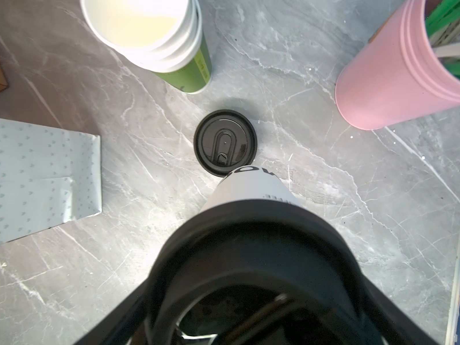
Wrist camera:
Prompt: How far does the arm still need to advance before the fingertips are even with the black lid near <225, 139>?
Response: around 7.5 in

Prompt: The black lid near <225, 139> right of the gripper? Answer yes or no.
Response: no

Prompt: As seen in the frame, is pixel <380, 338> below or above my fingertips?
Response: below

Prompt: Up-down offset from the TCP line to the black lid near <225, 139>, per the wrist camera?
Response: up 0.1 in

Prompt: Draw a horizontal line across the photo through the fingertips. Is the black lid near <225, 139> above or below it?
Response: above

